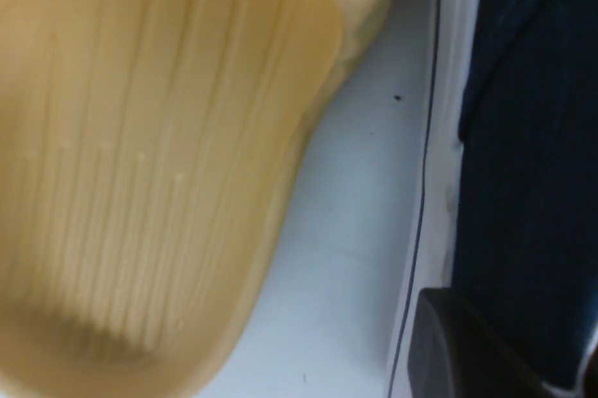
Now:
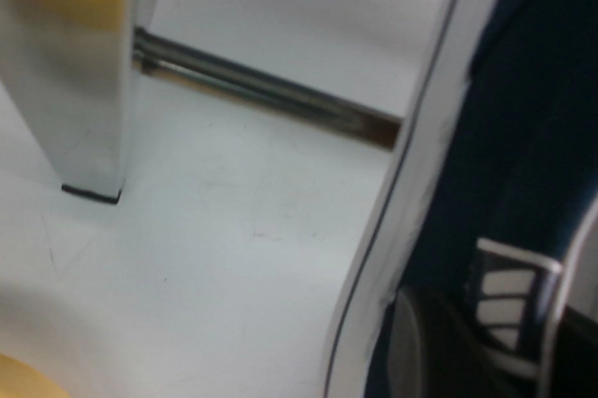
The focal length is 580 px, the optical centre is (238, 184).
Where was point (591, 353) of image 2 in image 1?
on the gripper
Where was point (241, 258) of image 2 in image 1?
out of view
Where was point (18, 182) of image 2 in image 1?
out of view
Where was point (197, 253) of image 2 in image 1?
out of view
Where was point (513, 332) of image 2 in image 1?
on the gripper
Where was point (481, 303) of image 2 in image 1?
on the gripper
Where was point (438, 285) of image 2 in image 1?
on the gripper
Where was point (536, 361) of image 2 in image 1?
on the gripper
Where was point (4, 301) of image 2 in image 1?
out of view
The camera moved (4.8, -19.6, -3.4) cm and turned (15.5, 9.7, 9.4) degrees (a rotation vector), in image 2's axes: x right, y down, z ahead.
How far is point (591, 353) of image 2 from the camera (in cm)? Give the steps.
In image 1: it moves with the camera, so can't triangulate
Depth: about 9.2 cm
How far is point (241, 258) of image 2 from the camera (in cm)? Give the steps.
In image 1: out of view, so can't triangulate
Depth: about 23.2 cm
